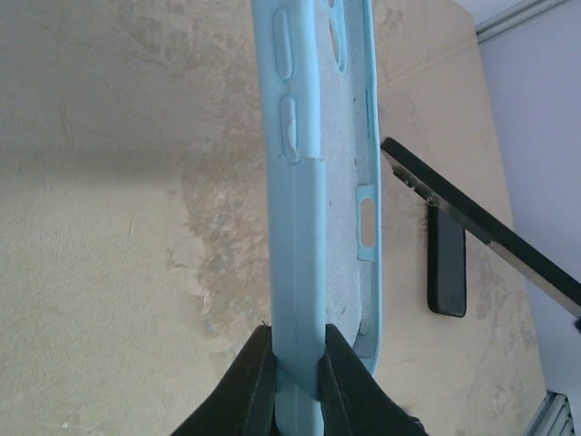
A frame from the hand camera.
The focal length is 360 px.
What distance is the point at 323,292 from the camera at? 71 mm
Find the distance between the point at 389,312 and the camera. 357 mm
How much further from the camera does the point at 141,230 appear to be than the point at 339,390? 148 mm
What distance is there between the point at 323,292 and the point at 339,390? 18 mm
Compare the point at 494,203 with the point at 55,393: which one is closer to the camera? the point at 55,393
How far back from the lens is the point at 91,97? 201 mm
